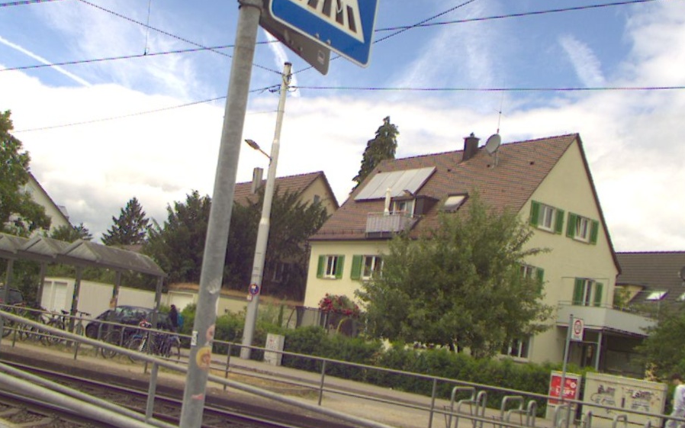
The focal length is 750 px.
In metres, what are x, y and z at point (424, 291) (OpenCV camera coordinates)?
(2.96, 2.80, 28.44)

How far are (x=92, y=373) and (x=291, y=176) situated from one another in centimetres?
4116

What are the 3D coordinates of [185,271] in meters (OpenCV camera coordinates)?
(-8.80, 3.11, 41.53)

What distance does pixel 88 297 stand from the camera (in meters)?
39.1

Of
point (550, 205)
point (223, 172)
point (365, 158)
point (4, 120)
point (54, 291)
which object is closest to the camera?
point (223, 172)

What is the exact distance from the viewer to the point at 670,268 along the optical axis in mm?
52924

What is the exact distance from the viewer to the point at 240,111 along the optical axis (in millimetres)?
2703

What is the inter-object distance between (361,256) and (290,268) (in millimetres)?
11875

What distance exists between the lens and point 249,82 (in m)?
2.71

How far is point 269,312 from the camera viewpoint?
38398 mm

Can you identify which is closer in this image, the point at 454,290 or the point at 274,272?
the point at 454,290

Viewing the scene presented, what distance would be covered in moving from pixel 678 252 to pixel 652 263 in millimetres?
1689

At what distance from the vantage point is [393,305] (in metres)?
29.9

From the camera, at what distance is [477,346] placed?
26916mm

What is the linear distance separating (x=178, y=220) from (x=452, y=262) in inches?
784

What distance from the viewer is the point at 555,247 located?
36092 mm

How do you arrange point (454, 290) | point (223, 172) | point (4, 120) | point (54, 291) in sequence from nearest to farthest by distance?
point (223, 172) → point (454, 290) → point (54, 291) → point (4, 120)

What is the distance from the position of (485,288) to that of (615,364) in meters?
15.0

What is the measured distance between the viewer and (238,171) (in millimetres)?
2725

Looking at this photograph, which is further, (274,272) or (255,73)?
(274,272)

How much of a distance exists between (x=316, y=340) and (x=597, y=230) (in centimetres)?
1705

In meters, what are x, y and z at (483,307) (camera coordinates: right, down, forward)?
(5.02, 3.29, 28.13)

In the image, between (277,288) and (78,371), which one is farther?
(277,288)
